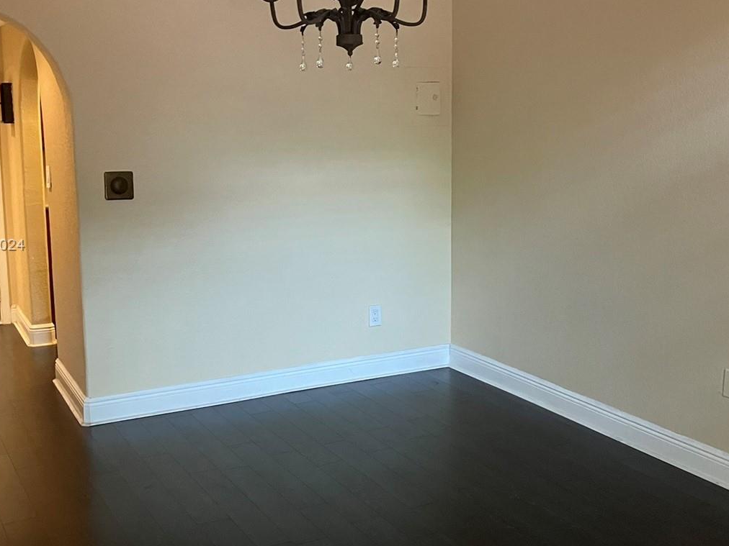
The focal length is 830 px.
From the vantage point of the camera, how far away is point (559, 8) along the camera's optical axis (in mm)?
3954

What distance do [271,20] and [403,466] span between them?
7.66 ft

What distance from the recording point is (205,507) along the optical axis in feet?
10.8

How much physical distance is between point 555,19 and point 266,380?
240cm

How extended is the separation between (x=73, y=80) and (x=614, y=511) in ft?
9.90

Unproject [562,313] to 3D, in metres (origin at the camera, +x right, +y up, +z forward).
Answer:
(0.99, -0.20, 4.16)

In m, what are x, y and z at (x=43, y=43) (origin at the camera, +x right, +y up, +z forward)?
(-1.47, 1.05, 3.79)

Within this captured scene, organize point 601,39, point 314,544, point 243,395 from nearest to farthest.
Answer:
1. point 314,544
2. point 601,39
3. point 243,395

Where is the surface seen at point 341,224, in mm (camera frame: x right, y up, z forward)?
(-130, 274, 4623)

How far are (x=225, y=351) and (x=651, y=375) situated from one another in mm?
2148

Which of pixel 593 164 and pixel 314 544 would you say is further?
pixel 593 164

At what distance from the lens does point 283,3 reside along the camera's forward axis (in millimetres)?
4268

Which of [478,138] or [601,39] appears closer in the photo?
[601,39]

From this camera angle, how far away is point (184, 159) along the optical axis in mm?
4158

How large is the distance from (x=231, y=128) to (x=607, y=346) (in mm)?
2148

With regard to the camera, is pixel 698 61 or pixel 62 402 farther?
pixel 62 402

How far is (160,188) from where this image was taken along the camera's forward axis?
4.13 metres

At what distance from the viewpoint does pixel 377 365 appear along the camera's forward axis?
4883mm

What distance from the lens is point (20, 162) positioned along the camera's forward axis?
5733 mm

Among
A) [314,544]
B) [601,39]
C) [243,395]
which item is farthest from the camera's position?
[243,395]

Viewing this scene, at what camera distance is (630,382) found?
3815 mm

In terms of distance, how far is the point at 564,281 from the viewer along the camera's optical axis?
13.5ft

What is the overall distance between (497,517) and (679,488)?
0.81 metres
